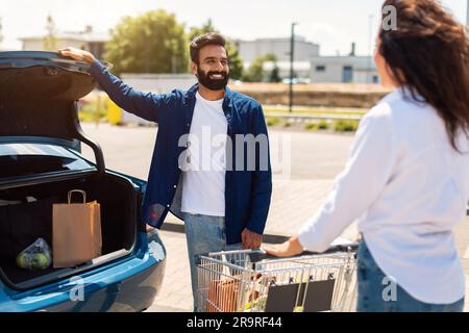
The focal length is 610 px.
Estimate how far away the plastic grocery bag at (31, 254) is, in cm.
371.3
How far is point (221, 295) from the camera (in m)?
2.590
